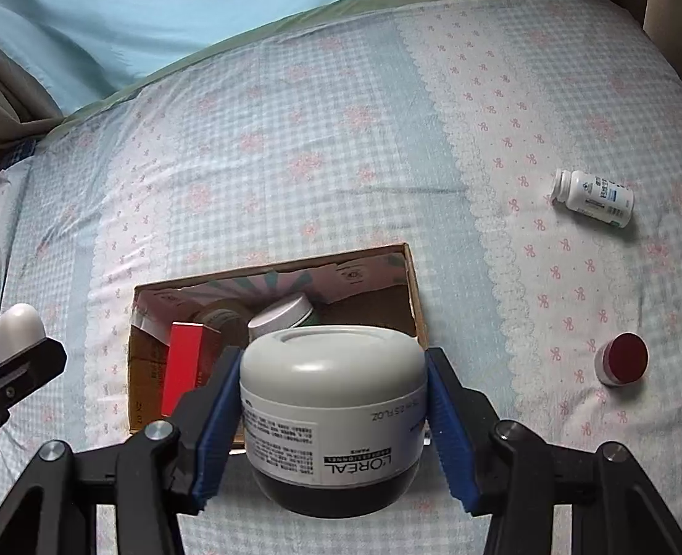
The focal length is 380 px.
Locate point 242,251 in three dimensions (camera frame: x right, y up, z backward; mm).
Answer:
(-130, 34, -490)

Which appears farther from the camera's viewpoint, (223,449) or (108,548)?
(108,548)

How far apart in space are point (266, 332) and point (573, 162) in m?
0.432

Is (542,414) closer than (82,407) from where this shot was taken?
Yes

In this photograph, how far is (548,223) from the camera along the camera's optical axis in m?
0.404

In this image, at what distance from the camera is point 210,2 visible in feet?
2.411

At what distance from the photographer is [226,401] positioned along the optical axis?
93 millimetres

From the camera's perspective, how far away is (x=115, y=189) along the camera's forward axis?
0.602m

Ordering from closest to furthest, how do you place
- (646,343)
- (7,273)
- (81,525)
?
(81,525), (646,343), (7,273)

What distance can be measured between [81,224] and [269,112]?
421 mm

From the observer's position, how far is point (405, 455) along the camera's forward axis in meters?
0.091

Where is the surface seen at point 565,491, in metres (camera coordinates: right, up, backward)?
(0.050, -0.048, -0.064)

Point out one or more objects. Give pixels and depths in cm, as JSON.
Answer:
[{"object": "small red-lidded pot", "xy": [622, 359], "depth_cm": 30.3}, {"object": "white pill bottle", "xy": [593, 198], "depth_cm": 35.8}, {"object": "red carton", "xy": [184, 364], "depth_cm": 36.7}, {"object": "tape roll", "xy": [223, 317], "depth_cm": 45.0}, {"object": "white lid", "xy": [282, 314], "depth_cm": 36.4}]

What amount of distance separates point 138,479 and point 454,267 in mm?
403

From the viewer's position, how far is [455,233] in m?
0.431

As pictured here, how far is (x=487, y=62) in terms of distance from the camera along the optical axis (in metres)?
0.492

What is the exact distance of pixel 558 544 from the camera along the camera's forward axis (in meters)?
0.278

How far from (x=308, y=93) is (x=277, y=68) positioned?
0.101 meters
